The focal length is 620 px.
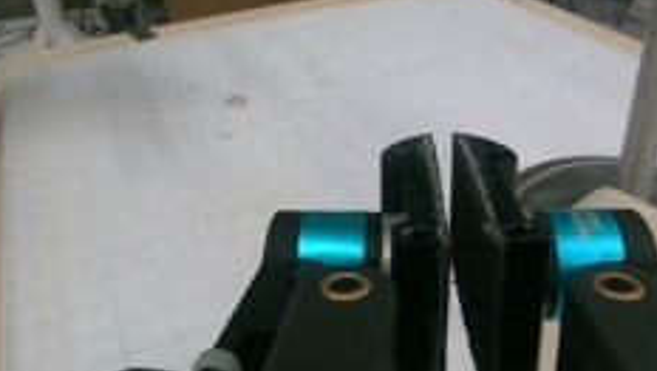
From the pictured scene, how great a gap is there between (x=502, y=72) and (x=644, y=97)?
23.7cm

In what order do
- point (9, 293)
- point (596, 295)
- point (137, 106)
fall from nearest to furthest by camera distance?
point (596, 295) < point (9, 293) < point (137, 106)

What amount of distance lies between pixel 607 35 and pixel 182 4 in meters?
1.60

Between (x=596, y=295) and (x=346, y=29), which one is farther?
(x=346, y=29)

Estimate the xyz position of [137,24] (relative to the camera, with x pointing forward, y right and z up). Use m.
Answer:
(2.252, -0.679, 0.582)

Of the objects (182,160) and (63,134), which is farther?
(63,134)

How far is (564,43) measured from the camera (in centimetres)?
55.4

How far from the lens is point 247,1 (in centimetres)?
198.1

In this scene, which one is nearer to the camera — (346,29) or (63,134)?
(63,134)

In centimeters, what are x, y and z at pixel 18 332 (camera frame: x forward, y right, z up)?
(30.5, -14.6, -6.9)

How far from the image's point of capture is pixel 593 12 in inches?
96.13

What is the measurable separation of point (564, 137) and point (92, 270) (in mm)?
309

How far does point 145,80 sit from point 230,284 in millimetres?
286

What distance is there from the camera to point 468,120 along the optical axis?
0.45 metres

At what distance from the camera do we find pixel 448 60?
0.54 m

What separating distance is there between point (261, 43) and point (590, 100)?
0.31m

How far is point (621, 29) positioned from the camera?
2.28 metres

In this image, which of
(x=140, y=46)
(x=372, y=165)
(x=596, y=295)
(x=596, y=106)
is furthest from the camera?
(x=140, y=46)

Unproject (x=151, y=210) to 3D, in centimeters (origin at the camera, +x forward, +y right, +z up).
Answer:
(37.9, -10.5, -1.5)

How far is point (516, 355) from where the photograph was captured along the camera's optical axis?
7.5 cm

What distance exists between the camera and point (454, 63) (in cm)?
53.3

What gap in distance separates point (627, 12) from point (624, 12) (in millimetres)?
12

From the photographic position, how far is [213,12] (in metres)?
1.98
